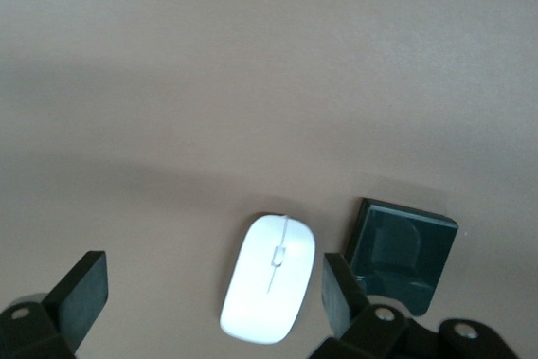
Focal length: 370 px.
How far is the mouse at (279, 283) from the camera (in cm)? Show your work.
True span ≈ 5.7 cm
Edge pixels: (235, 269), (305, 291)
Span in the image = √((305 - 235)² + (291 - 269)²) = 73 px
Depth = focal length · true span / span in the image = 370 · 5.7 / 73 = 28.9 cm
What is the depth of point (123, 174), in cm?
28.9
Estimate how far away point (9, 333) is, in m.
0.10
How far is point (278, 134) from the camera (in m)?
0.28
